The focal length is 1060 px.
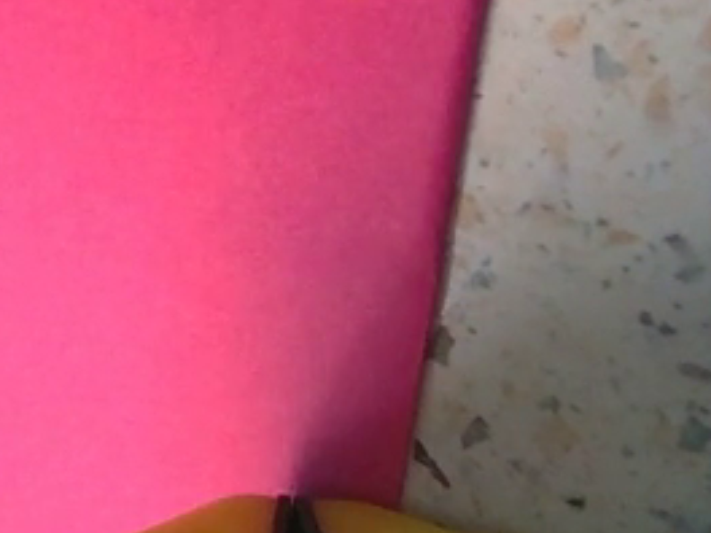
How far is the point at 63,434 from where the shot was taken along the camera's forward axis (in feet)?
0.37

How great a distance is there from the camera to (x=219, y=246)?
9.3cm

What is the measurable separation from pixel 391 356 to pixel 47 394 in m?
0.04

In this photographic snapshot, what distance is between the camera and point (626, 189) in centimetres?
7.3

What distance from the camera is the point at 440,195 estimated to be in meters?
0.08

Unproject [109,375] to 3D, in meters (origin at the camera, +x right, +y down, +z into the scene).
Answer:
(-0.025, 0.011, 0.105)

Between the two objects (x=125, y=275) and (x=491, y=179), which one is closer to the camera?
(x=491, y=179)

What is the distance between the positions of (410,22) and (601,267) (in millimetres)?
22

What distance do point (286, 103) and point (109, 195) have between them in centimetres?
2.4

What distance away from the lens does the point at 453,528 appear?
0.288 feet

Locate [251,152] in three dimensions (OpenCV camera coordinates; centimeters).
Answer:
(-0.9, -1.0, 8.9)

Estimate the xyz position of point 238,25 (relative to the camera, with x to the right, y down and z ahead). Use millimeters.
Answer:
(-10, -20, 86)

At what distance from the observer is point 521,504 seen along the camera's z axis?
8.4cm

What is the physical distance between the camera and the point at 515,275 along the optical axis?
0.260 ft

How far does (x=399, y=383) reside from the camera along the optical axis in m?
0.09

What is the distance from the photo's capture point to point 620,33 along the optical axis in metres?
0.07

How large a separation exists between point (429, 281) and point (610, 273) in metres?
0.01

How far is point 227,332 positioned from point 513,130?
0.03 meters

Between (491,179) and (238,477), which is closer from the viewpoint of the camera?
(491,179)

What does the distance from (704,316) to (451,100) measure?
23 millimetres

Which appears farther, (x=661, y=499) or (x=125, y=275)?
(x=125, y=275)
